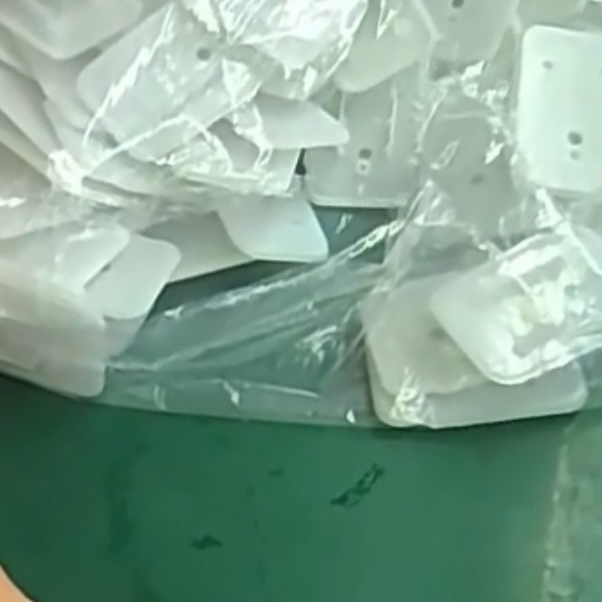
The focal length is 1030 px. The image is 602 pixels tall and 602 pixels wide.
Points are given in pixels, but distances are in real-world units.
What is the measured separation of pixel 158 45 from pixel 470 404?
0.523ft

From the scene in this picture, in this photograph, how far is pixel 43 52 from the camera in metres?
0.37

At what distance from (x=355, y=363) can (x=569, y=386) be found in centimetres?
6.8

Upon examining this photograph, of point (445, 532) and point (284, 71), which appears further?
point (284, 71)

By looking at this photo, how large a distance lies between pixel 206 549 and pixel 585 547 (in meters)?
0.12

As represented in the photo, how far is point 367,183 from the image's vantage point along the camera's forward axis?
1.293 feet

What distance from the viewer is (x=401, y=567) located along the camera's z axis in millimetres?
316

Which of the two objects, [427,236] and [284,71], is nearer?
[427,236]

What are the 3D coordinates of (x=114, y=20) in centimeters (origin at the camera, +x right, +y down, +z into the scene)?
(-6.8, -10.1, 37.5)

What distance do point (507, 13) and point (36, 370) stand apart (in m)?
0.21

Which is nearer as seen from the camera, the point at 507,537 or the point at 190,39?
the point at 507,537

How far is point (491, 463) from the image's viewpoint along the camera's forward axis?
1.107ft

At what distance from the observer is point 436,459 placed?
33.8cm

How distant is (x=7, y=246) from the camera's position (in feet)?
1.10

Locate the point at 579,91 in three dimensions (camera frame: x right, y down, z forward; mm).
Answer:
(95, -71, 375)

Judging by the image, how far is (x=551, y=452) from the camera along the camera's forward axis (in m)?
0.34

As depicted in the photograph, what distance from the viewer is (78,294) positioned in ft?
1.08

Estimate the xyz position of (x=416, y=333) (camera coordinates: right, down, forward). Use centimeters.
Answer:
(3.8, 1.1, 35.1)

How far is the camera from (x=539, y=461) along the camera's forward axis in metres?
0.34

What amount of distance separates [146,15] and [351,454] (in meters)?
0.17

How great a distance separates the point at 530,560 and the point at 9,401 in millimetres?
180
